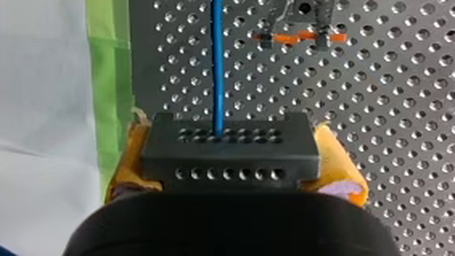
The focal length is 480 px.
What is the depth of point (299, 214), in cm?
8.0
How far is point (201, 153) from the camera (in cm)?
11.2
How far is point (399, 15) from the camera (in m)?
0.363
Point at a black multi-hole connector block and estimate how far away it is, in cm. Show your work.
Position in the image: (264, 156)
Edges: (142, 152), (317, 152)
Span in pixels = 317 - 142 = 175 px
Actual span ≈ 4.1 cm
Distance = focal length × actual span / span in pixels = 480 × 4.1 / 175 = 11.2 cm
